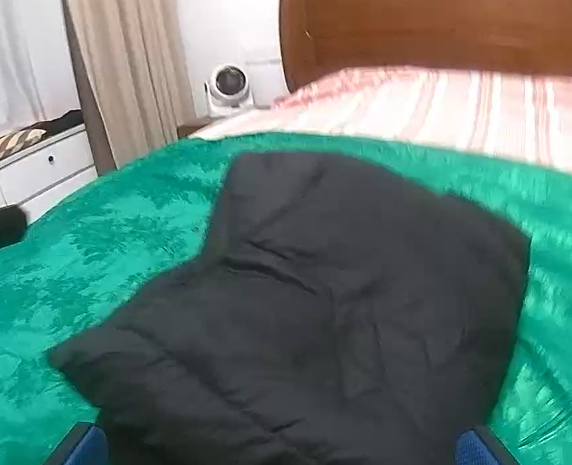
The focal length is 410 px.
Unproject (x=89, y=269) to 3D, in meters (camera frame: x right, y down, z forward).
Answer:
(-0.290, 0.045, 0.566)

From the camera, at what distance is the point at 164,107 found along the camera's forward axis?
1.96m

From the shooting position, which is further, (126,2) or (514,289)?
(126,2)

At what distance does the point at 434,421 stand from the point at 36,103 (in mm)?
2398

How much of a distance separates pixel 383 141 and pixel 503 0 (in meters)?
0.84

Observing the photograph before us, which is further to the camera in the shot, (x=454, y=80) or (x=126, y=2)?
(x=126, y=2)

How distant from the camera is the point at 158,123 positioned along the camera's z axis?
1954 millimetres

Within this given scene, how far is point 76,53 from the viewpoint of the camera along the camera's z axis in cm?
154.3

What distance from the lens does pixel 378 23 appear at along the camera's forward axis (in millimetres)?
1416

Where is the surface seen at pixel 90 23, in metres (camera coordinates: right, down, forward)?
(-0.831, -0.955, 1.512)

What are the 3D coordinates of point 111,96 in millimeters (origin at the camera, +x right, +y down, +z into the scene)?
(-779, -647, 1715)

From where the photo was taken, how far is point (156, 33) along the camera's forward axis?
5.942 ft

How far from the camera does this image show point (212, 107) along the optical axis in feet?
6.17

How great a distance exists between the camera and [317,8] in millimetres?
1521

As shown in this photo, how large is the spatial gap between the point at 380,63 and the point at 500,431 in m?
1.47

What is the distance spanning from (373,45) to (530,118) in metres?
0.70

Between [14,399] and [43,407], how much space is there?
1.97 inches

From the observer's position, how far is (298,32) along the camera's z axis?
1.61 metres

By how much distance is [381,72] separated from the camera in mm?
1397

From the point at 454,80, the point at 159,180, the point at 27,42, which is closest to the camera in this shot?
the point at 159,180

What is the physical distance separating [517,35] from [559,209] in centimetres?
93.6

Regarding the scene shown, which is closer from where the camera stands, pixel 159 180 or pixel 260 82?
pixel 159 180

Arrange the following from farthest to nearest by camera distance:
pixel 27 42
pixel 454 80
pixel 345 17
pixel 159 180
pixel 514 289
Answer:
pixel 27 42 > pixel 345 17 > pixel 454 80 > pixel 159 180 > pixel 514 289
